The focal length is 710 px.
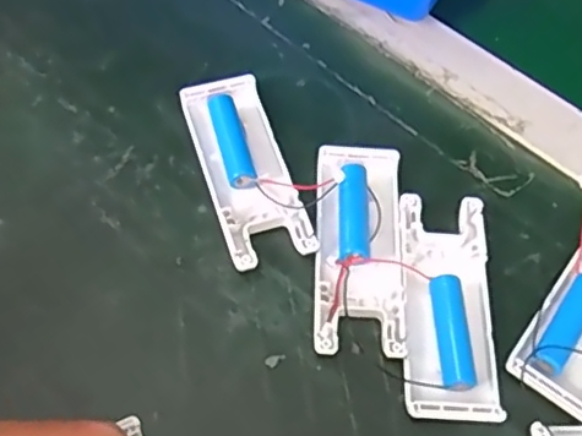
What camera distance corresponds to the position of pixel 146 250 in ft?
1.072

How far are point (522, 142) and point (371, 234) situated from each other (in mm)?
100

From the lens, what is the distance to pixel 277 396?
299 millimetres

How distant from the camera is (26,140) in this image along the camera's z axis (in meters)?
0.350

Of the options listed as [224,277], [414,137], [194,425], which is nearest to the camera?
[194,425]

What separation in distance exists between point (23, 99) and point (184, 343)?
0.157m

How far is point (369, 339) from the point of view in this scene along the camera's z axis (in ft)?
1.018

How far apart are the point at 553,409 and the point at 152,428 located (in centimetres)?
16.7

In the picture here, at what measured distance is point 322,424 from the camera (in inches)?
11.52

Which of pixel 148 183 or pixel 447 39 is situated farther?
pixel 447 39

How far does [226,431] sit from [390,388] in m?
0.071

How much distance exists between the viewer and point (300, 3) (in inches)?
15.86

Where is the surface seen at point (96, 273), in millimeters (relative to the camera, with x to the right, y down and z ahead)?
(-88, 25, 320)

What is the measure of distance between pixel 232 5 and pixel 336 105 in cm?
8.7

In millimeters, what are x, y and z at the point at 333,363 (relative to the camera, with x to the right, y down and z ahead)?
(19, 63, 305)

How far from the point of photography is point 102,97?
36.6cm

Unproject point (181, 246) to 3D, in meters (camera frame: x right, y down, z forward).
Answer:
(-0.051, 0.013, 0.328)

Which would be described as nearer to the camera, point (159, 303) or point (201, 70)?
point (159, 303)

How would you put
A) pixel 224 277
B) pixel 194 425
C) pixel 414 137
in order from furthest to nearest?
pixel 414 137 → pixel 224 277 → pixel 194 425

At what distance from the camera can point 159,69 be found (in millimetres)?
380

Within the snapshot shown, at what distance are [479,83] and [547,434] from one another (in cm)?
18.8

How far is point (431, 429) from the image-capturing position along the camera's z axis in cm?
29.4

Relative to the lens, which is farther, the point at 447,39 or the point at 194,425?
the point at 447,39
